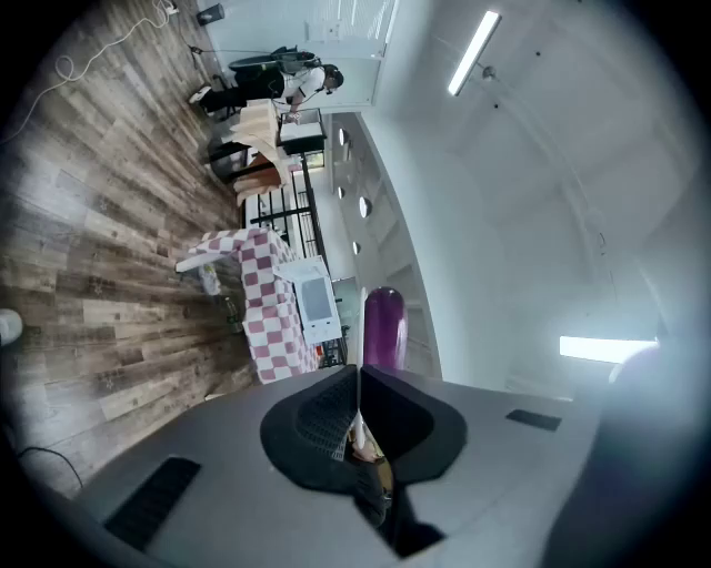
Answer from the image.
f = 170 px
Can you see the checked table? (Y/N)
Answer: Y
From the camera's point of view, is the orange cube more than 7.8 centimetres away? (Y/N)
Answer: orange cube not visible
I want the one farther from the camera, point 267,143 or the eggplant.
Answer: point 267,143
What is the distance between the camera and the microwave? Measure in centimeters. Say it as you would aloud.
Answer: one hundred eleven centimetres
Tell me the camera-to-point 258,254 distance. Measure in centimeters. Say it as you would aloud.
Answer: eighty-two centimetres
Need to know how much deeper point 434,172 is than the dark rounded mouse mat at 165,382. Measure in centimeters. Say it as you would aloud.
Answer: no dark rounded mouse mat in this image
